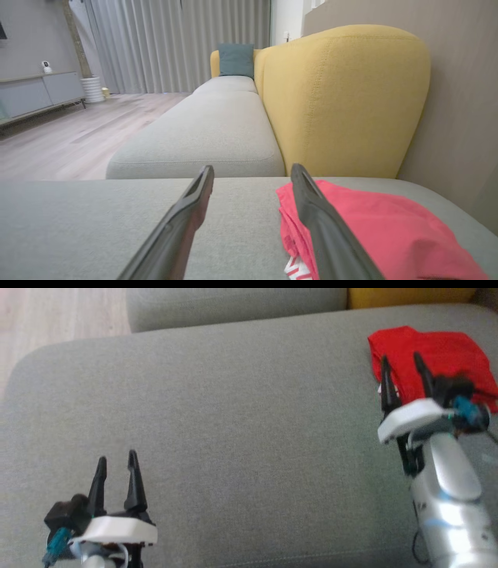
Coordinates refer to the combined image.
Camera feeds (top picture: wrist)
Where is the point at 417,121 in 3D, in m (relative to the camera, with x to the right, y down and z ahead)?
(0.416, -0.085, 0.462)

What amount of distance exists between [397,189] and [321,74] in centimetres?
30.1

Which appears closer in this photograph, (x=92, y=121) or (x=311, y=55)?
(x=311, y=55)

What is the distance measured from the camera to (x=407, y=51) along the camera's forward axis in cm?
40.1

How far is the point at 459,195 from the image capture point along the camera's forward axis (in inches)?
15.25

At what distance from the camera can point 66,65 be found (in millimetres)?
2648

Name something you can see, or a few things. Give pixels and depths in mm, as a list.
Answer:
- garment (381, 229): 201 mm
- beige wall (463, 101): 374 mm

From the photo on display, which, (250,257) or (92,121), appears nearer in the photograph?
(250,257)

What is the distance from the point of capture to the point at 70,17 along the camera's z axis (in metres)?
2.495

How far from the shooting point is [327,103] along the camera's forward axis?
44.7 cm

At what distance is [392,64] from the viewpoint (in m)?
0.406

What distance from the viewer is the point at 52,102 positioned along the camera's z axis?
2.131 meters

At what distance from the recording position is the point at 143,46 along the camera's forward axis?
10.624 ft

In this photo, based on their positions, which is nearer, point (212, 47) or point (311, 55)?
point (311, 55)

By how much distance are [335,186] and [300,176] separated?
0.208 m

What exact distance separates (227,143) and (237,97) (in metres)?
0.702

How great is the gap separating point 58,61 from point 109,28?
1054mm

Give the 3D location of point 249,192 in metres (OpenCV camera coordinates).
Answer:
(0.001, 0.070, 0.365)
